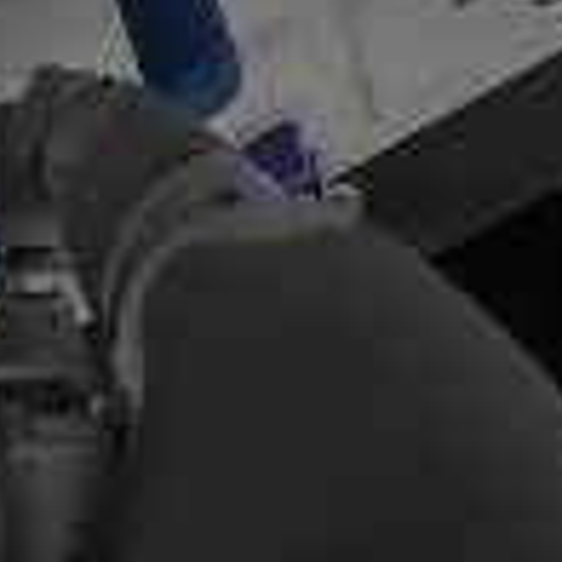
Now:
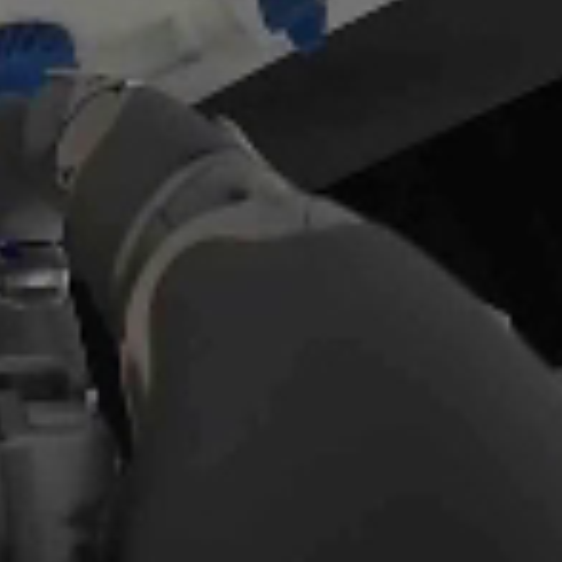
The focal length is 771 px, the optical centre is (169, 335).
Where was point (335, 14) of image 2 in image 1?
[325, 173]
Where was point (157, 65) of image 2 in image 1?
hidden
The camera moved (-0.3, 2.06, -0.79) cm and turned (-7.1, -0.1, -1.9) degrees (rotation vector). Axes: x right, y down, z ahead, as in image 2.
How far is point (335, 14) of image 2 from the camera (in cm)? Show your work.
Same point in image 1: (325, 173)
Lens distortion: too large to triangulate
Depth ≈ 34.2 cm
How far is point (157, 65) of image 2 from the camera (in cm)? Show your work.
Same point in image 1: hidden, so can't triangulate
Depth ≈ 32.9 cm
